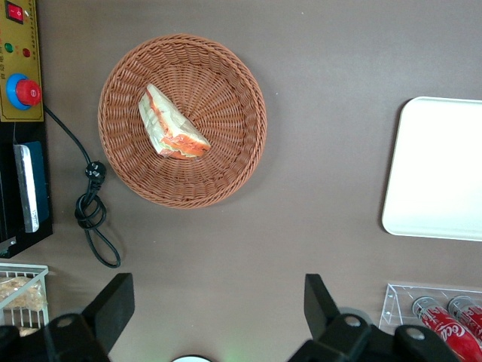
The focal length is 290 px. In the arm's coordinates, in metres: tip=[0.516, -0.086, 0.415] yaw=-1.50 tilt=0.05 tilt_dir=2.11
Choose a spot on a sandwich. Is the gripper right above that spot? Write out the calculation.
Sandwich: pixel (172, 126)
Going straight down, the gripper lands at: (244, 176)
Offset right in the picture ~ -0.102 m
Offset up in the picture ~ 0.087 m
Picture right, in the arm's axes = (cos(yaw), sin(yaw)) = (cos(-1.50), sin(-1.50)) = (0.071, -0.997)
Picture up, in the arm's axes = (-sin(yaw), cos(yaw)) = (0.997, 0.071)
Move = offset right * picture right + offset up * picture up = -0.102 * (0.071, -0.997) + 0.087 * (0.997, 0.071) = (0.079, 0.108) m
Target = tip + move = (0.516, -0.086) + (0.079, 0.108) = (0.595, 0.022) m
Length of the move = sqrt(0.079**2 + 0.108**2) = 0.134 m
Lined up (within 0.02 m)? 0.134 >= 0.02, so no
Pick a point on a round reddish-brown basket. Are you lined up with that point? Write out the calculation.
Round reddish-brown basket: pixel (226, 84)
Going straight down, the gripper lands at: (244, 176)
Offset right in the picture ~ -0.031 m
Offset up in the picture ~ 0.161 m
Picture right, in the arm's axes = (cos(yaw), sin(yaw)) = (cos(-1.50), sin(-1.50)) = (0.071, -0.997)
Picture up, in the arm's axes = (-sin(yaw), cos(yaw)) = (0.997, 0.071)
Move = offset right * picture right + offset up * picture up = -0.031 * (0.071, -0.997) + 0.161 * (0.997, 0.071) = (0.158, 0.042) m
Target = tip + move = (0.516, -0.086) + (0.158, 0.042) = (0.674, -0.044) m
Length of the move = sqrt(0.158**2 + 0.042**2) = 0.163 m
Lined up (within 0.02 m)? 0.163 >= 0.02, so no
